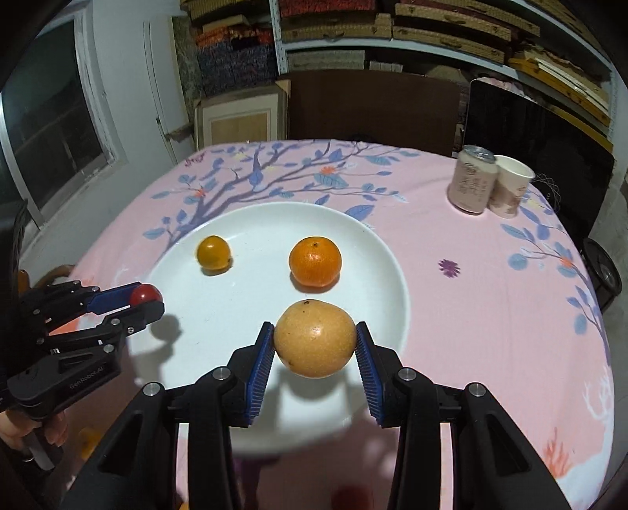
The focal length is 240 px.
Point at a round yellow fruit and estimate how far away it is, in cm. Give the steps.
Location: (314, 333)
Edge pixels: (276, 326), (353, 352)
Apparent size = √((353 − 276)² + (352 − 326)²) = 81 px
Real size ≈ 3.9 cm
Depth = focal length × real size ÷ apparent size = 240 × 3.9 ÷ 81 = 11.6 cm
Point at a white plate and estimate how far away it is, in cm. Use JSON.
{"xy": [214, 316], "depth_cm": 21.8}
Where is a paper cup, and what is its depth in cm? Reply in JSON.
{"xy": [509, 193], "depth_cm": 26.1}
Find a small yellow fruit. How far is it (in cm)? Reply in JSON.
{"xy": [212, 252], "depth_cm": 23.2}
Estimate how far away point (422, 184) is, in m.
0.350
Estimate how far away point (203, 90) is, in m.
1.164
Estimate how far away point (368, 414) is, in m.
0.156
